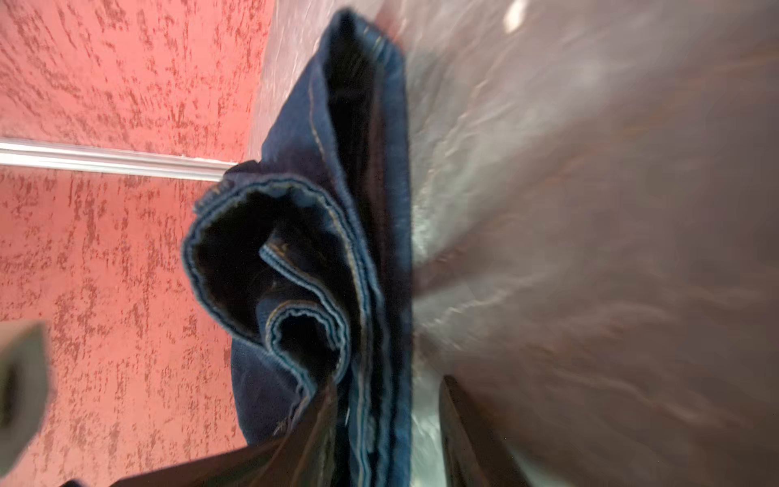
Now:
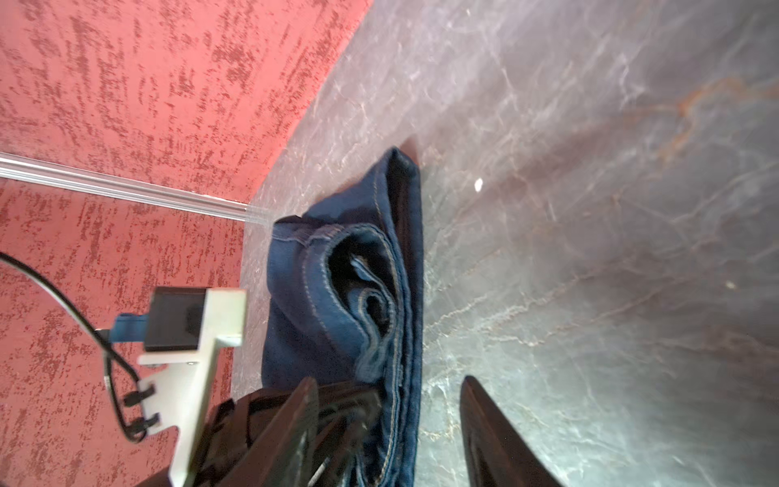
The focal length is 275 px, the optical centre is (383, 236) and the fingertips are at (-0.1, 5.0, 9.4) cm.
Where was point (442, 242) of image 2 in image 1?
[443, 167]
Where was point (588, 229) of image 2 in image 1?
out of view
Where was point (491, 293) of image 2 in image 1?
[551, 269]
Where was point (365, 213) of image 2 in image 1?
[302, 152]
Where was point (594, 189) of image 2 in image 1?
out of view
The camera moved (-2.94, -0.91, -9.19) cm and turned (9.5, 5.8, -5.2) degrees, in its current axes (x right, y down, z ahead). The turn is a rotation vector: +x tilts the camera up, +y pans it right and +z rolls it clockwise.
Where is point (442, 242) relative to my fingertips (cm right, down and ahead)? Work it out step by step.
Match in image 1: (443, 167)
Lens distortion: small
Corrected for the turn = (443, 167) rotated by (-9.5, -5.8, 5.2) degrees = (417, 219)
Shift in x = 417 - 442 = -25 px
Pixels from centre = 417 - 383 = 34 px
Depth = (focal length · move right - pixels from centre · move ahead) / shift = (275 · (-2.94) - 34 · (-9.19)) / (-25) = (-808.5 - (-312.46)) / (-25) = -496.04 / (-25) = 19.8 cm
Right of the camera = (x - centre x) · depth / focal length = (442 - 383) · 19.8 / 275 = 4.2 cm
Down from the camera = (y - centre y) · depth / focal length = (242 - 236) · 19.8 / 275 = 0.4 cm
From the fingertips = (right, down, depth) - fingertips = (4.2, 0.4, 19.8) - (-0.1, 5.0, 9.4) = (4.3, -4.6, 10.4) cm
Between the fingers? no
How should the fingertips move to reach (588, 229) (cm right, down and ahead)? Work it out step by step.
Match in image 1: out of view, so can't triangulate
Depth by eye ≈ 12.8 cm
Right of the camera = (x - centre x) · depth / focal length = (588 - 383) · 12.8 / 275 = 9.5 cm
Down from the camera = (y - centre y) · depth / focal length = (229 - 236) · 12.8 / 275 = -0.3 cm
From the fingertips = (right, down, depth) - fingertips = (9.5, -0.3, 12.8) - (-0.1, 5.0, 9.4) = (9.6, -5.3, 3.4) cm
Between the fingers? no
